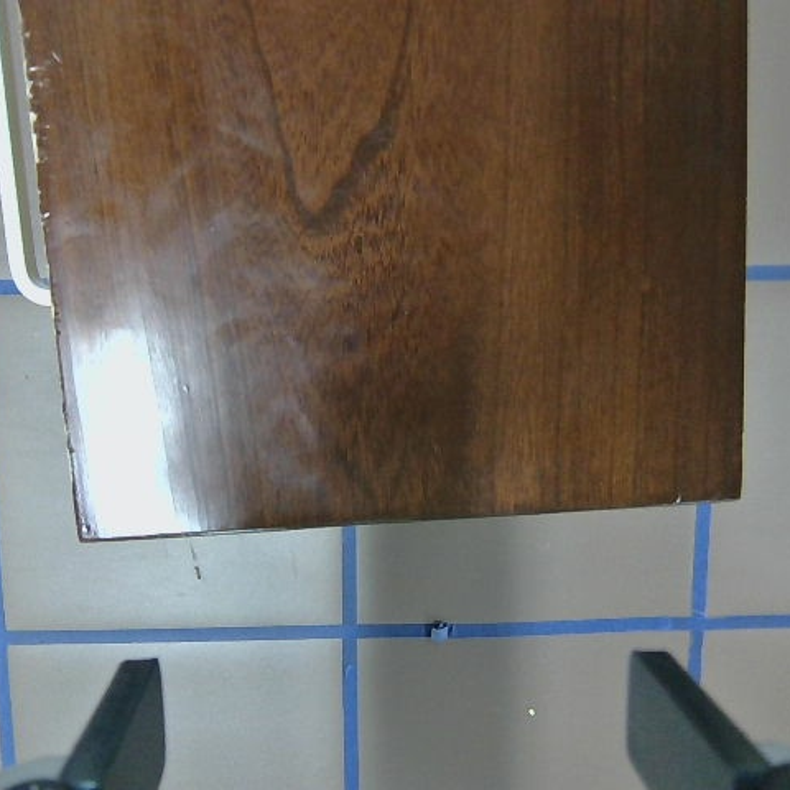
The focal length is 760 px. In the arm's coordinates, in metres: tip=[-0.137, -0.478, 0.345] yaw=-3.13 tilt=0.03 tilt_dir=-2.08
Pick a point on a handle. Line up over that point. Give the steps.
Handle: pixel (9, 152)
Spot straight below the gripper: (360, 515)
Offset right in the picture ~ -0.153 m
Offset up in the picture ~ 0.156 m
Picture right, in the arm's axes = (cos(yaw), sin(yaw)) = (cos(-3.13), sin(-3.13)) = (-1.000, -0.012)
Picture up, in the arm's axes = (-sin(yaw), cos(yaw)) = (0.012, -1.000)
Move = offset right * picture right + offset up * picture up = -0.153 * (-1.000, -0.012) + 0.156 * (0.012, -1.000) = (0.155, -0.154) m
Target = tip + move = (-0.137, -0.478) + (0.155, -0.154) = (0.018, -0.632) m
Length of the move = sqrt(0.155**2 + (-0.154)**2) = 0.218 m
Lined up already (within 0.02 m)? 0.218 >= 0.02, so no
